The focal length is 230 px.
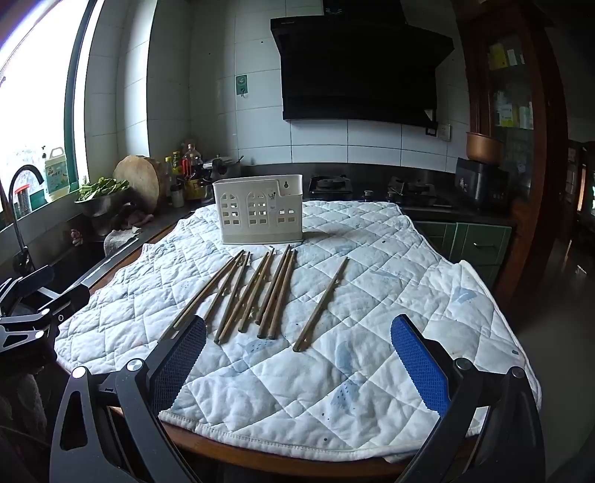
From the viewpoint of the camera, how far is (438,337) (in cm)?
22.8

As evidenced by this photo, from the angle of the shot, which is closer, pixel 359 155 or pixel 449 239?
pixel 449 239

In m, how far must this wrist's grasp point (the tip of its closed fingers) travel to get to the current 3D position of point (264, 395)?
0.128

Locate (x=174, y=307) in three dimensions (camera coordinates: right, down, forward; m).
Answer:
(-0.194, 0.087, 0.322)

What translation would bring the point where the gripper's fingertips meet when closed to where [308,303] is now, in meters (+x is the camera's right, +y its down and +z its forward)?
(0.016, 0.037, 0.198)

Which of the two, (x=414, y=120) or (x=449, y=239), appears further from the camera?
(x=414, y=120)

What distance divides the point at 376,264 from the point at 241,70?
138.3 cm

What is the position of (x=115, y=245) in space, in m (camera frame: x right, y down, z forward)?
(-0.663, -0.030, 0.648)

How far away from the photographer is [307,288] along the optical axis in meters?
0.361

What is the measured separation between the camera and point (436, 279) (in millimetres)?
345

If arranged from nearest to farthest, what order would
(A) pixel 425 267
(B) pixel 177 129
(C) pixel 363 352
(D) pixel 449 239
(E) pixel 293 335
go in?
(C) pixel 363 352 < (E) pixel 293 335 < (A) pixel 425 267 < (D) pixel 449 239 < (B) pixel 177 129

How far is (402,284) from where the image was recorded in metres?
0.356

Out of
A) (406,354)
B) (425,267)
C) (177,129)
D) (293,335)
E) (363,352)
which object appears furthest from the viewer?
(177,129)

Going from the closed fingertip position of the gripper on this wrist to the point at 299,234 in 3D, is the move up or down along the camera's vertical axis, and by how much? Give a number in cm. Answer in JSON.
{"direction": "up", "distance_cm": 7.9}

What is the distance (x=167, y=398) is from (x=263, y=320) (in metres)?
0.229

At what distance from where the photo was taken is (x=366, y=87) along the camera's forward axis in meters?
0.959

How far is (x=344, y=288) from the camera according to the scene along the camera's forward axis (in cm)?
35.7

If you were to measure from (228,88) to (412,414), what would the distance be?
1588mm

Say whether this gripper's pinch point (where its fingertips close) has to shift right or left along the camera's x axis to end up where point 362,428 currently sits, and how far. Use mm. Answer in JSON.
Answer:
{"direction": "right", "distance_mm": 58}

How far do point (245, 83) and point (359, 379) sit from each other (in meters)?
1.496

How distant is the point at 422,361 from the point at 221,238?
21.48 inches

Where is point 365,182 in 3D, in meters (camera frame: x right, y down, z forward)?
(0.407, -0.419, 1.266)

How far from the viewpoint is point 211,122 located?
120.6cm

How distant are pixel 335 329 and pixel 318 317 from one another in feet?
0.105

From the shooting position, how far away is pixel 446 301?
29.1 cm

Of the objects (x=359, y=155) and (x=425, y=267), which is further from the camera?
(x=359, y=155)

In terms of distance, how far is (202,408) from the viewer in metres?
0.175
